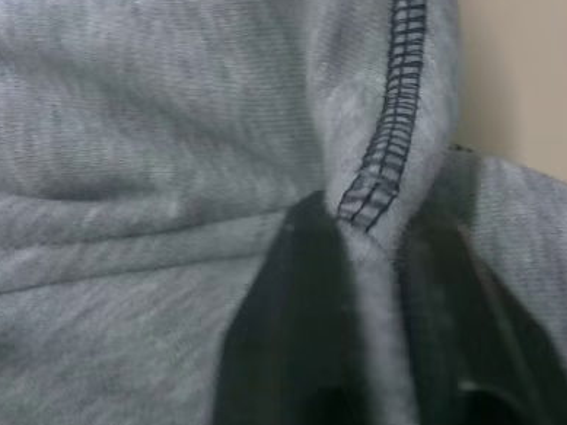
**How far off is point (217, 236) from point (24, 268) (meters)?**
about 0.034 meters

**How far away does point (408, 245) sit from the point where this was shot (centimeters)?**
about 7.4 centimeters

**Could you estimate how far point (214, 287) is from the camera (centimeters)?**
about 9.8 centimeters

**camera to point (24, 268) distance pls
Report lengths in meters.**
about 0.103 meters

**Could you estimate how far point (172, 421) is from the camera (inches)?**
about 3.5 inches

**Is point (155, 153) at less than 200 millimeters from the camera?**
yep

